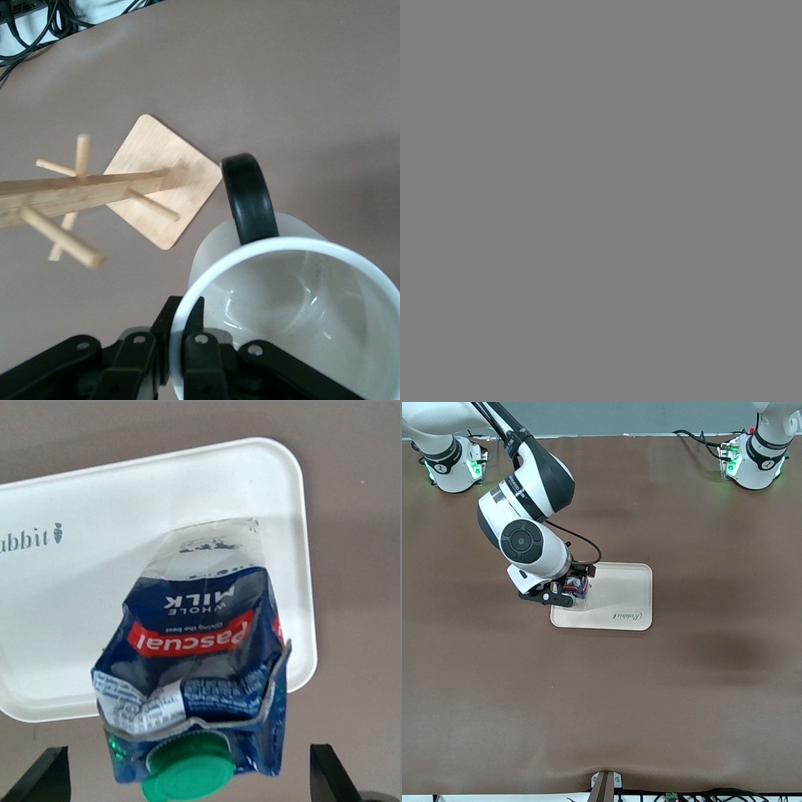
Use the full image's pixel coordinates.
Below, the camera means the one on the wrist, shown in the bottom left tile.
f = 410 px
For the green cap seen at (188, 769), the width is 3.5 cm.
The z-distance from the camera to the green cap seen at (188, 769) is 14.1 cm.
